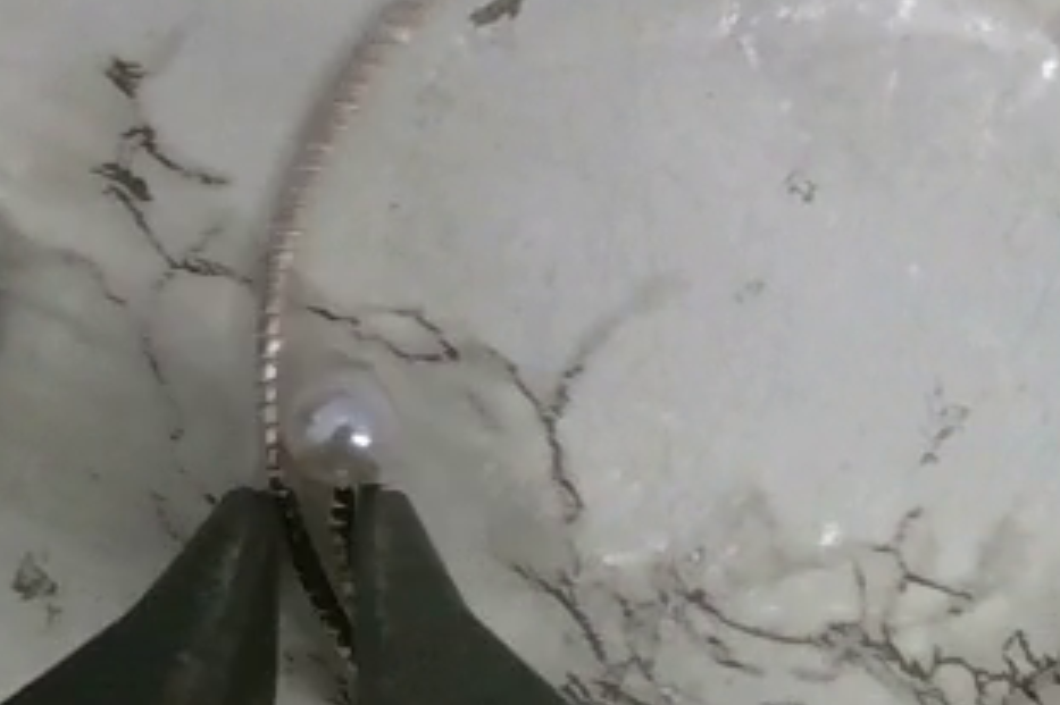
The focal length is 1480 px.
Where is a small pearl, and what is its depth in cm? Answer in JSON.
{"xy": [339, 434], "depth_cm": 15.0}
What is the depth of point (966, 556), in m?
0.159
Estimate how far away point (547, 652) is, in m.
0.159
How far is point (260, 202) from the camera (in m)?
0.142
